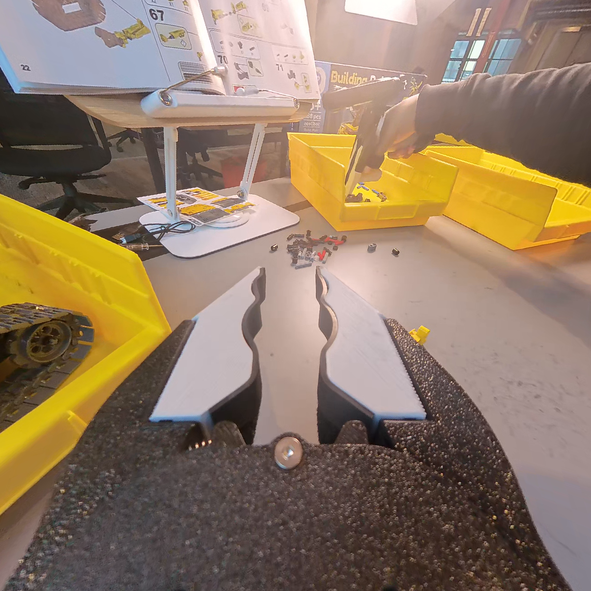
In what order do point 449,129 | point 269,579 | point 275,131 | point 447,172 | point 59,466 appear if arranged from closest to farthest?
point 269,579, point 59,466, point 449,129, point 447,172, point 275,131

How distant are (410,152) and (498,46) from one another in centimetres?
650.0

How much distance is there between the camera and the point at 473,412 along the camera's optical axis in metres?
0.064

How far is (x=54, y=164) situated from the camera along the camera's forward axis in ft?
4.606

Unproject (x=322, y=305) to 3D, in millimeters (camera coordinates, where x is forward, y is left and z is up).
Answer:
(106, -12, -4)

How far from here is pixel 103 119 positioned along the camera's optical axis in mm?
221

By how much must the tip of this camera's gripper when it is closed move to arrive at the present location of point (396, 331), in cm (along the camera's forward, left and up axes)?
(-6.3, -3.6, -2.7)

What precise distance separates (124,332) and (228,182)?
2.431 meters

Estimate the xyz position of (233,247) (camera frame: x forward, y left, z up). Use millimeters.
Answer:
(356, 89, 69)

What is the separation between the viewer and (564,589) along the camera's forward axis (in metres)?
0.040

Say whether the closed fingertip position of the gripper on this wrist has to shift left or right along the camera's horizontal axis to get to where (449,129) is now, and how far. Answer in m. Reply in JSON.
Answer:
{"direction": "right", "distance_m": 0.234}

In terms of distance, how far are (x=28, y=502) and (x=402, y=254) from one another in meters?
0.433

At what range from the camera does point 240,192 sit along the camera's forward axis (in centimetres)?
45.9

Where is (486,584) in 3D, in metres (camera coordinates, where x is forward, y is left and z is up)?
(0.037, -0.028, -0.043)

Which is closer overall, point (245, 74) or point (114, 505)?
point (114, 505)

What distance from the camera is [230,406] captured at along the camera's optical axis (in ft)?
0.216

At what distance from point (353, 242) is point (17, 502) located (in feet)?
1.345

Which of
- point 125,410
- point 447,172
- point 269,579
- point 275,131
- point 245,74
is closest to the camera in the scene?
point 269,579

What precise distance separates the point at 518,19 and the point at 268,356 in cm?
714.0

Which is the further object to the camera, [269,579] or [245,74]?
[245,74]

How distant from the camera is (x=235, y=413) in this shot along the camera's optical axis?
6.8 cm

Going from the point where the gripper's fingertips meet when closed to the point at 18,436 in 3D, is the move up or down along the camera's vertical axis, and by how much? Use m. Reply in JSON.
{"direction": "down", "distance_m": 0.079}

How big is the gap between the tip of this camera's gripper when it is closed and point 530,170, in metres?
0.672

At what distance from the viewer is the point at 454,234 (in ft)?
1.472

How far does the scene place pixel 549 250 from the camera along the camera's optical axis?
0.427 m

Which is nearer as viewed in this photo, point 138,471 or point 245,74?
point 138,471

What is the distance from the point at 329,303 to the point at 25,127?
2.336m
